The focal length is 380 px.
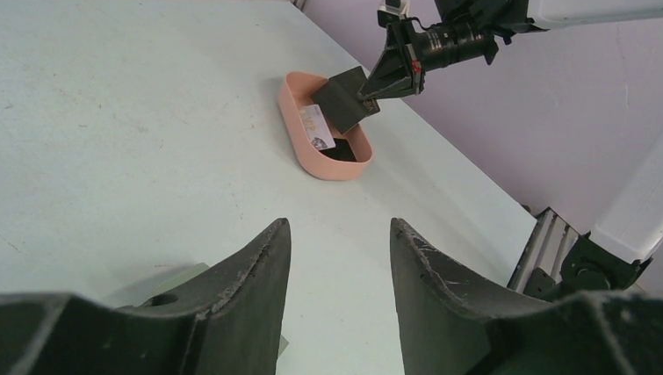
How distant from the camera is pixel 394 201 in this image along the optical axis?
545mm

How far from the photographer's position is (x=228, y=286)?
0.082m

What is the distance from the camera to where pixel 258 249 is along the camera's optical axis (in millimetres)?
109

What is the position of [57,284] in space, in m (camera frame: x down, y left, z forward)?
(0.075, 0.211, 0.297)

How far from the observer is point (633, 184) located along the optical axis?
381 mm

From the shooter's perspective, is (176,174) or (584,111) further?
(584,111)

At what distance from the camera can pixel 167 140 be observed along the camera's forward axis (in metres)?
0.437

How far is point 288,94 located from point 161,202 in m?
0.239

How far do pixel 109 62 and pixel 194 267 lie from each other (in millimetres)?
306

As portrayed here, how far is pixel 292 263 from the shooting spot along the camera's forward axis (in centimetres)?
40.1

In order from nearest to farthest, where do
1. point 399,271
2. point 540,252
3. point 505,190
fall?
point 399,271 → point 540,252 → point 505,190

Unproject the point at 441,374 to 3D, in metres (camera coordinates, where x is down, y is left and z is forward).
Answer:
(0.035, -0.020, 0.069)

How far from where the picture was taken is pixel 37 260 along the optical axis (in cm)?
30.2

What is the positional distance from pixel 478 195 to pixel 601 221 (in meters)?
0.256

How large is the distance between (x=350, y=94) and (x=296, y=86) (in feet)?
0.292

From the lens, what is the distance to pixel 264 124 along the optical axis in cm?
53.1

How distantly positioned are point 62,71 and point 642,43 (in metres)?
0.808

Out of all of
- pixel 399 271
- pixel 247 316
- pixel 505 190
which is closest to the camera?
pixel 247 316

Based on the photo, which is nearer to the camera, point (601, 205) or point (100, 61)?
point (100, 61)

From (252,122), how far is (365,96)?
166mm

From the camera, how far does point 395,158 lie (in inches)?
24.28

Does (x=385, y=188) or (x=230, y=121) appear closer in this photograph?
(x=230, y=121)

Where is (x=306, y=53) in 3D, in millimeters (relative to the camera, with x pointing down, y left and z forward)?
(-259, 47, 724)
